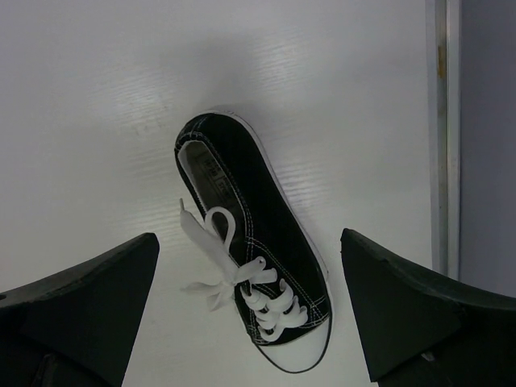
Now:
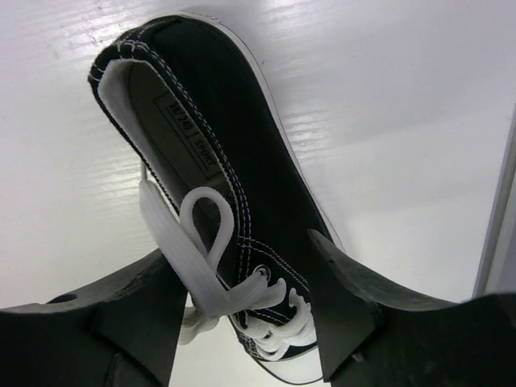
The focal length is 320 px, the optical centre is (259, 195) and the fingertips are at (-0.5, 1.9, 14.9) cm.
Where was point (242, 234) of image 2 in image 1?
[247, 235]
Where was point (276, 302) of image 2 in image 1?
[270, 281]
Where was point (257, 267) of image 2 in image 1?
[257, 257]
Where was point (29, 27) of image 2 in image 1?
[124, 118]
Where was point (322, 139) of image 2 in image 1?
[302, 181]
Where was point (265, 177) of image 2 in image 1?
[261, 202]
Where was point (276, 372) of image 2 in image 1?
[273, 359]
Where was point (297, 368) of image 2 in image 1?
[292, 355]
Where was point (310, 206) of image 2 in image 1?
[293, 223]
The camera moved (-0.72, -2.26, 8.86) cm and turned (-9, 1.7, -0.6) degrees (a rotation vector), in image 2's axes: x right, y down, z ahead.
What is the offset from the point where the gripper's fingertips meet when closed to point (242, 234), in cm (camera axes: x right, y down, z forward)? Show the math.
In image 1: (247, 235)
Lens distortion: small
Corrected for the turn = (247, 235) rotated by (9, -1.7, 0.6) degrees = (237, 184)
Parallax in y = 184 − 234 = -50 px
Pixels from centre = 184 − 195 = -11 px
Depth = (focal length × move down − pixels from centre × move ahead) ÷ parallax = (320 × (-2.26) − (-11) × 8.86) ÷ (-50) = (-723.2 − (-97.46)) ÷ (-50) = -625.74 ÷ (-50) = 12.5 cm
Right of the camera = (x − centre x) × depth ÷ focal length = (242 − 259) × 12.5 ÷ 320 = -0.7 cm
Down from the camera = (y − centre y) × depth ÷ focal length = (234 − 195) × 12.5 ÷ 320 = 1.5 cm
From the fingertips = (right, down, depth) − fingertips = (-0.7, 1.5, 12.5) − (-0.5, 1.9, 14.9) = (-0.2, -0.4, -2.4) cm
Between the fingers? no
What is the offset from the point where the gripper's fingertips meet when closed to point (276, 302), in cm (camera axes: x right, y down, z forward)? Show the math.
In image 1: (270, 281)
Lens distortion: small
Corrected for the turn = (270, 281) rotated by (9, -1.7, 0.6) degrees = (260, 229)
Parallax in y = 229 − 302 = -73 px
Pixels from centre = 229 − 195 = 34 px
Depth = (focal length × move down − pixels from centre × move ahead) ÷ parallax = (320 × (-2.26) − 34 × 8.86) ÷ (-73) = (-723.2 − 301.24) ÷ (-73) = -1024.44 ÷ (-73) = 14.0 cm
Right of the camera = (x − centre x) × depth ÷ focal length = (276 − 259) × 14.0 ÷ 320 = 0.7 cm
Down from the camera = (y − centre y) × depth ÷ focal length = (302 − 195) × 14.0 ÷ 320 = 4.7 cm
From the fingertips = (right, down, depth) − fingertips = (0.7, 4.7, 14.0) − (-0.5, 1.9, 14.9) = (1.2, 2.8, -0.9) cm
Between the fingers? maybe
